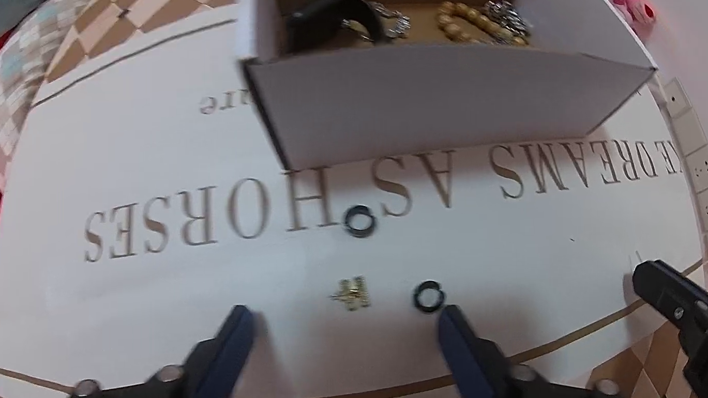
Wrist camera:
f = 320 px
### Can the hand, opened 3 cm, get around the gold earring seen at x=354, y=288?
yes

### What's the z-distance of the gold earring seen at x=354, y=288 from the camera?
I'd estimate 5.1 in.

